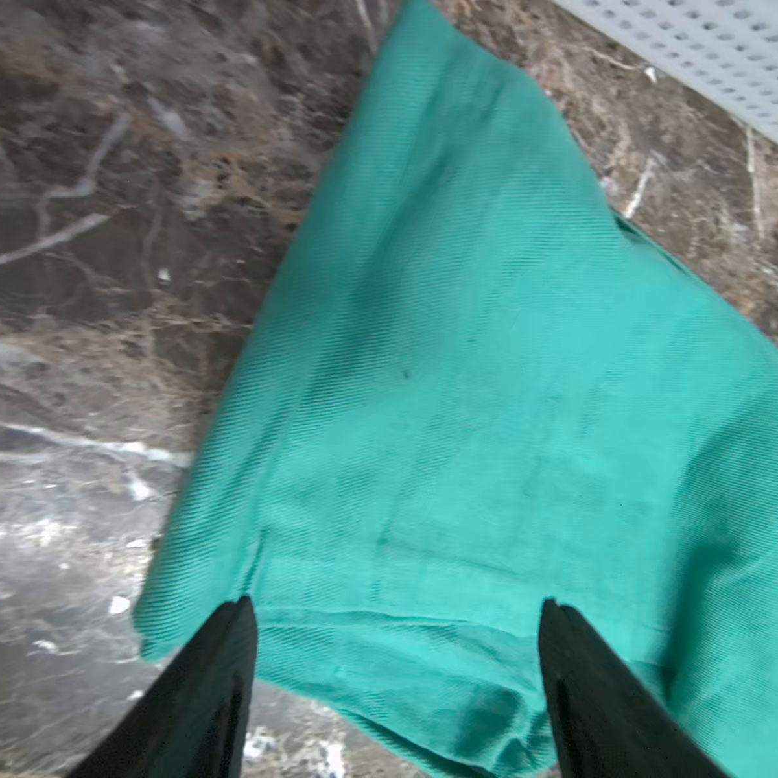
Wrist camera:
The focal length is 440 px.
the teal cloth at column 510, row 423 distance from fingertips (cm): 10
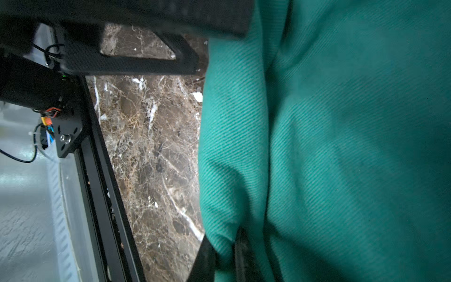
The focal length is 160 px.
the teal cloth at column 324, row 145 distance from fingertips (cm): 7
